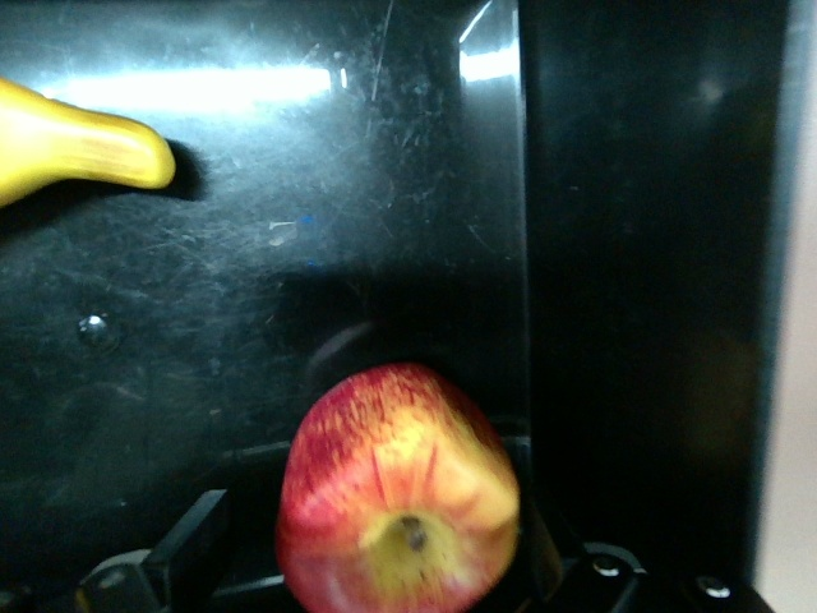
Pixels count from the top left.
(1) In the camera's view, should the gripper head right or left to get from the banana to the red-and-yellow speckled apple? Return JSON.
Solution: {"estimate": "right"}
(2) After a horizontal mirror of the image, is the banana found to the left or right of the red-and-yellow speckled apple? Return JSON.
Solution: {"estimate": "right"}
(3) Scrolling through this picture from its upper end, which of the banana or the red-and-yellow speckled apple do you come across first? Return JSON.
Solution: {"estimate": "the banana"}
